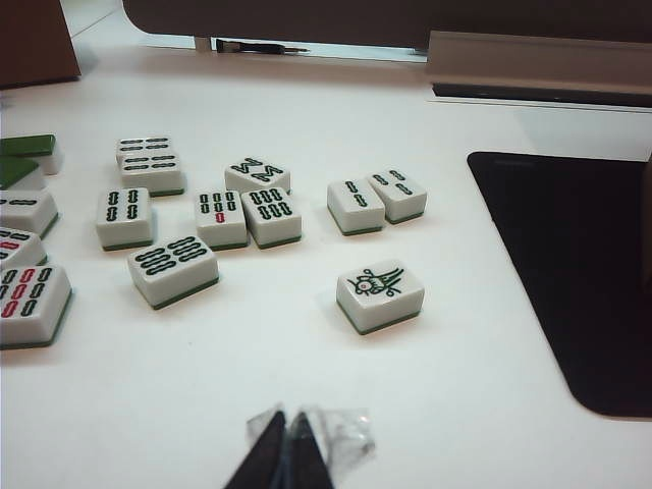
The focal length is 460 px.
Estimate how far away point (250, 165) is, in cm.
37.4
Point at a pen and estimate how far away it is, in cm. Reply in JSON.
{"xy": [259, 46], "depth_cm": 68.9}
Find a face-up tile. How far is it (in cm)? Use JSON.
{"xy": [380, 294], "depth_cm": 26.3}
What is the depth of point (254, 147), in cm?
44.8
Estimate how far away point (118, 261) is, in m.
0.31
